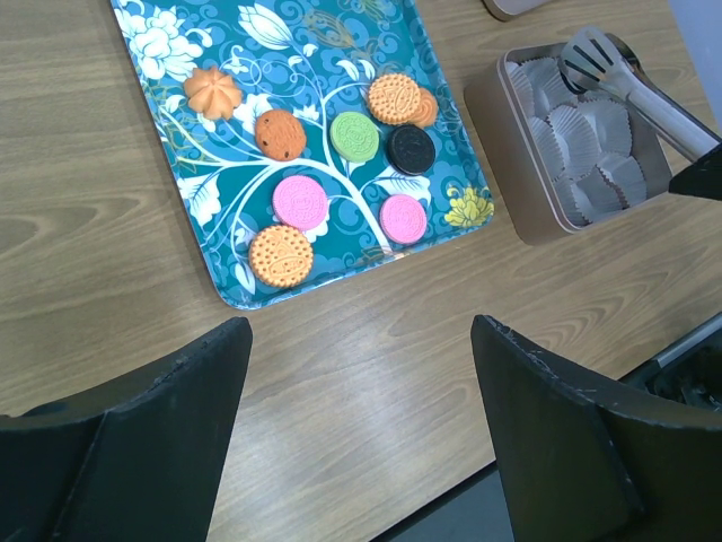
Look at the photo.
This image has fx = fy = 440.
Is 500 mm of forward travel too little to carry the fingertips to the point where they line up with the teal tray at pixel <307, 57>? Nope.
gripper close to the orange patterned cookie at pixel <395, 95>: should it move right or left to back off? Left.
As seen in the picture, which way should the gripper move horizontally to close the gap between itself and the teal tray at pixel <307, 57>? Left.
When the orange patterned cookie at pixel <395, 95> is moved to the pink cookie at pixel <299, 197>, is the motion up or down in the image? Down.
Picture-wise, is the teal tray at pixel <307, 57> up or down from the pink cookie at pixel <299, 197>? Up.
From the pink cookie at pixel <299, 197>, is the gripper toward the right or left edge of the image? Right.
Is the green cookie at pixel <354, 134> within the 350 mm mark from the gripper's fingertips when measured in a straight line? Yep.
